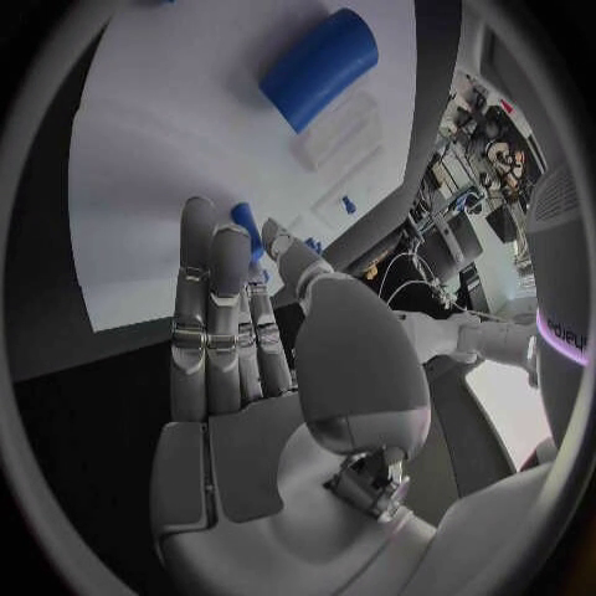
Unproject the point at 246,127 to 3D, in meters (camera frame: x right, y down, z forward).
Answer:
(-0.030, -0.088, 0.084)

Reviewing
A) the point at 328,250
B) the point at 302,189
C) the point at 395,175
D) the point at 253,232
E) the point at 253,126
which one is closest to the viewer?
the point at 253,126

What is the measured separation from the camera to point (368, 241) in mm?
578

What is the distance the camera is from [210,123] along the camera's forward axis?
70 mm

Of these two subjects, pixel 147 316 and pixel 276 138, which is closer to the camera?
pixel 276 138

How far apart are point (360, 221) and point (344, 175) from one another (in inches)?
8.02

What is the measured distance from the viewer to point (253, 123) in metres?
0.085

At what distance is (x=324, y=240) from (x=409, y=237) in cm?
147.3

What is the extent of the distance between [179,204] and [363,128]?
174 millimetres

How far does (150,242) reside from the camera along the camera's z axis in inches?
4.11

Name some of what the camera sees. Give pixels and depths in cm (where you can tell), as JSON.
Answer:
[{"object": "white board", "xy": [162, 149], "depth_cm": 6.3}, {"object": "smaller blue peg", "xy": [348, 203], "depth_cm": 21.4}, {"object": "raised white block", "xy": [342, 130], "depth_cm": 12.0}, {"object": "black table", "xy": [46, 340]}, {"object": "blue cylinder", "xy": [318, 68]}]

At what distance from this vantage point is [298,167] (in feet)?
0.454

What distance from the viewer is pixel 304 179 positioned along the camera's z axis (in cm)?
15.6

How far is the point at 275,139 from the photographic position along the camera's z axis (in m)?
0.103

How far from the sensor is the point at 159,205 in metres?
0.088

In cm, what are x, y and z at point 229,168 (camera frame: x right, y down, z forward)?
(-4.6, -7.5, 10.2)

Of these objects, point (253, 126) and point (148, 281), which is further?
point (148, 281)

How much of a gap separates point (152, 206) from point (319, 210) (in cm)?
19.8
